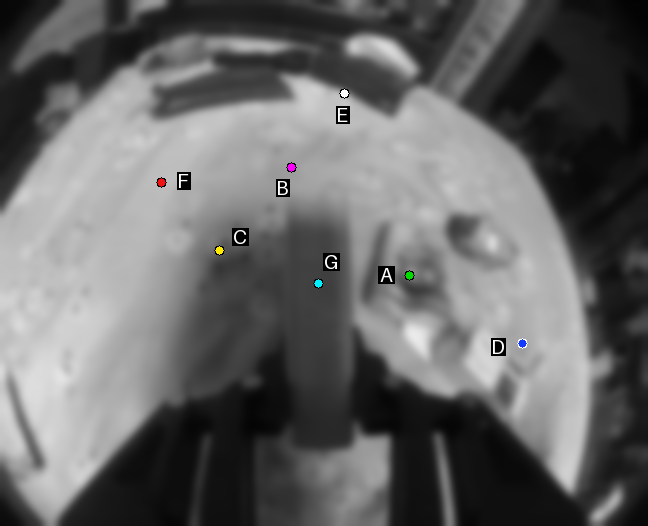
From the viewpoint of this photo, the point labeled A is 0.156 m away.
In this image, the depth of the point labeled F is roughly 0.164 m.
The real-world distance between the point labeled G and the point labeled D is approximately 0.245 m.
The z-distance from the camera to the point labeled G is 0.087 m.
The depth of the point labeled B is 0.201 m.
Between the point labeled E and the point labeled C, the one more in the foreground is the point labeled C.
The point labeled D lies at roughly 0.189 m from the camera.
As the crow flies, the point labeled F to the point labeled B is 0.112 m.
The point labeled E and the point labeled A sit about 0.287 m from each other.
